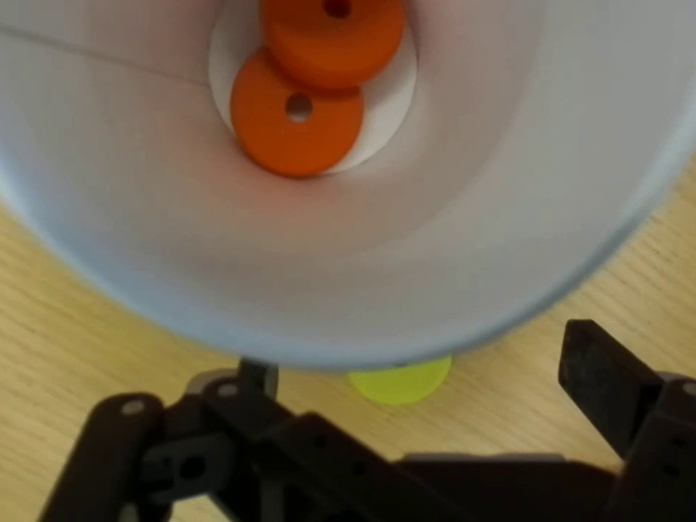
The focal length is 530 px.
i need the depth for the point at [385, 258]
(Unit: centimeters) 8.9 cm, roughly.
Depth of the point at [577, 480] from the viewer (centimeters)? The depth is 9.3 cm.
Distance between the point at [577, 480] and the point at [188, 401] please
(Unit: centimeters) Best guess: 7.9 cm.
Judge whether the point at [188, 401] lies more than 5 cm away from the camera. yes
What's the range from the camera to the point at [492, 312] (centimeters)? It's roughly 6.7 cm from the lens.
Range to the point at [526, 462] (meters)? 0.097 m from the camera.
